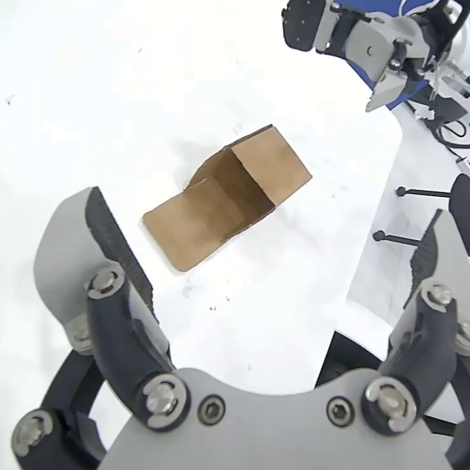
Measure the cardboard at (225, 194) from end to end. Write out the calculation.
Real size: about 18.7 cm
Edge pixels: (157, 243), (291, 149)
Apparent size = sqrt((291 - 157)^2 + (243 - 149)^2) = 164 px
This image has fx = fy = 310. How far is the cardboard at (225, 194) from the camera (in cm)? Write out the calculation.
Distance from the camera = focal length * real size / apparent size = 310 * 18.7 / 164 = 35.3 cm
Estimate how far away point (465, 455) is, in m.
0.064
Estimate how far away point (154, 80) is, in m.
0.405
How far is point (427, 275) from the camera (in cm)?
9.6
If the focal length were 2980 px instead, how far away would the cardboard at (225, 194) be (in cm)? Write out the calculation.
Distance from the camera = focal length * real size / apparent size = 2980 * 18.7 / 164 = 339.8 cm
